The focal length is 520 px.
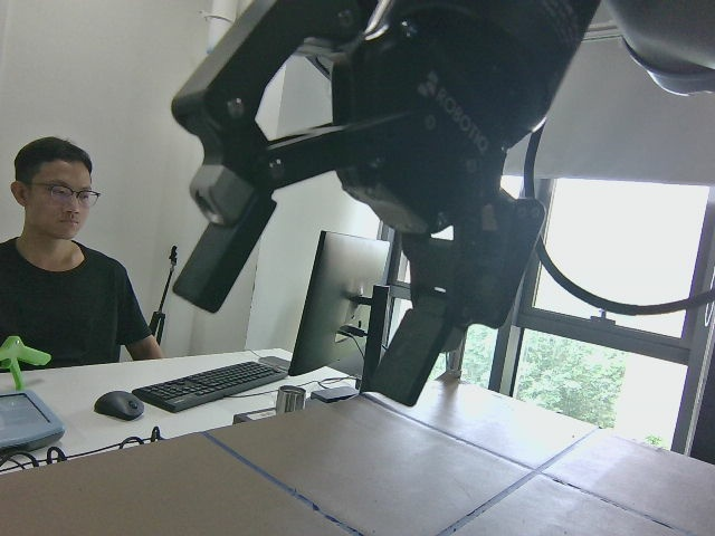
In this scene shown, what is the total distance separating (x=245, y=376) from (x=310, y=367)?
0.348 meters

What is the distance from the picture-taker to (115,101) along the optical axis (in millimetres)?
2498

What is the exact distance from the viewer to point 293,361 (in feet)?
3.578

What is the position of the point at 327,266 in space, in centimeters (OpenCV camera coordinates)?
(-6.5, -1.0, 111.2)

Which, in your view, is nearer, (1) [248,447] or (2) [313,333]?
(1) [248,447]

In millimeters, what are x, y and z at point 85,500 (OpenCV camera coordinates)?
(-312, 263, 591)

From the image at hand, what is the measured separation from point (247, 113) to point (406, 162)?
0.076m

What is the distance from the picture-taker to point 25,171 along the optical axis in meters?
1.362

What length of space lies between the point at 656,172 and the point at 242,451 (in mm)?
2088

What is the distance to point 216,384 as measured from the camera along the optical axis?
1323 mm

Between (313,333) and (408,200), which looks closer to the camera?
(408,200)

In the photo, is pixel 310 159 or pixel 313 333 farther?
pixel 313 333

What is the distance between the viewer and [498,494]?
77.5cm

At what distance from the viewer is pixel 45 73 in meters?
2.253

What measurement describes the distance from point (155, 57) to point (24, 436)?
2248mm

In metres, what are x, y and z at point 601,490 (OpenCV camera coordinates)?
(0.395, 0.357, 0.842)

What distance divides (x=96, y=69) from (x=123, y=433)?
2.031 meters

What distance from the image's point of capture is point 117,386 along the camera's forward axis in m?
1.253

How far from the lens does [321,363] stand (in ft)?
3.976

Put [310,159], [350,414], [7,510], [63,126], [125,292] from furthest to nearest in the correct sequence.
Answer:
1. [63,126]
2. [125,292]
3. [350,414]
4. [7,510]
5. [310,159]

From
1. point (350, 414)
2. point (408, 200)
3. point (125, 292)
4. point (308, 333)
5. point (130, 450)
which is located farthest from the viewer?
point (125, 292)

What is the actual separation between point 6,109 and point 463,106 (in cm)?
253.2

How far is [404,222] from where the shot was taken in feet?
0.842
